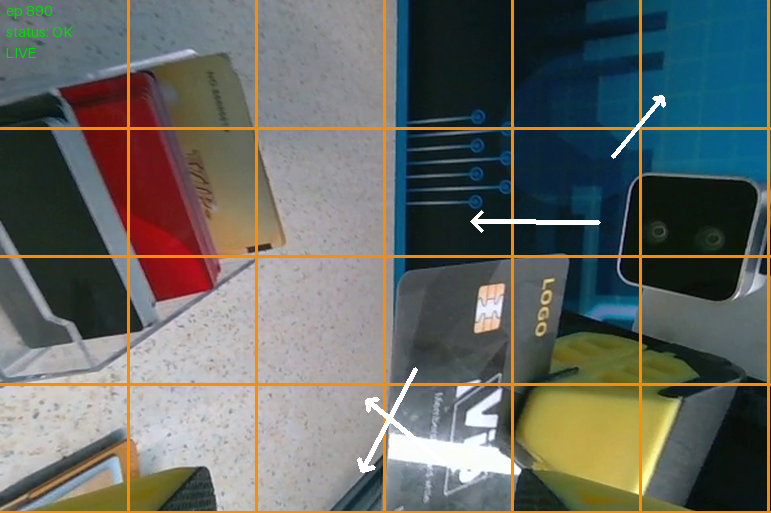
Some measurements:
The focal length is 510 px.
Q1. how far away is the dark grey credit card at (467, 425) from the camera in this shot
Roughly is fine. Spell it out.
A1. five inches

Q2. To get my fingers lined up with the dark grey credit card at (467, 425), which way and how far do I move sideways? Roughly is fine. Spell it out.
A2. one inch right

